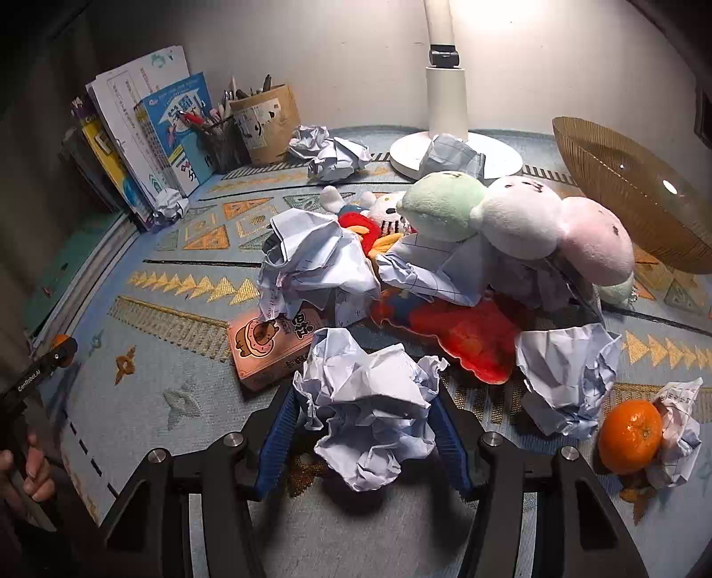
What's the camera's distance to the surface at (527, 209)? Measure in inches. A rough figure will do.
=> The surface at (527, 209) sits about 3 inches away.
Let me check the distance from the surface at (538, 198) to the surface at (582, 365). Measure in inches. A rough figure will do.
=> It comes to 3 inches.
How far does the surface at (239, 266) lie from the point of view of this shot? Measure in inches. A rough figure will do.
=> Somewhere near 9 inches.
